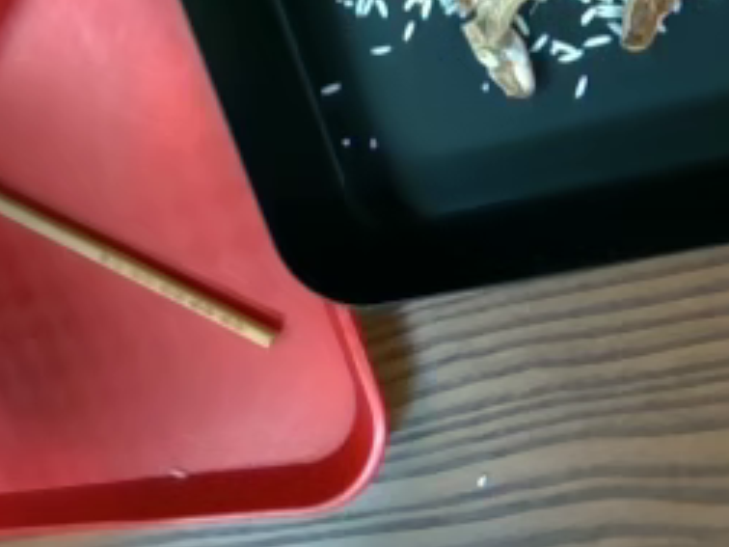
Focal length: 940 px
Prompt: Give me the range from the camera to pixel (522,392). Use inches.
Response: 12.8

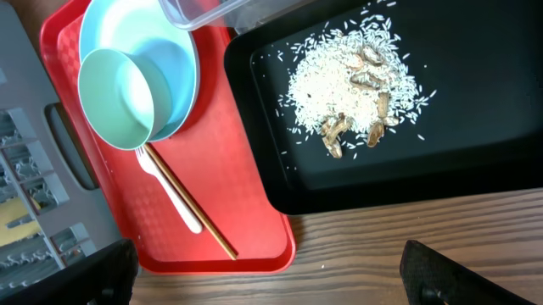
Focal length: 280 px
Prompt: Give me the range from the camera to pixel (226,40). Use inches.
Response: 11.5

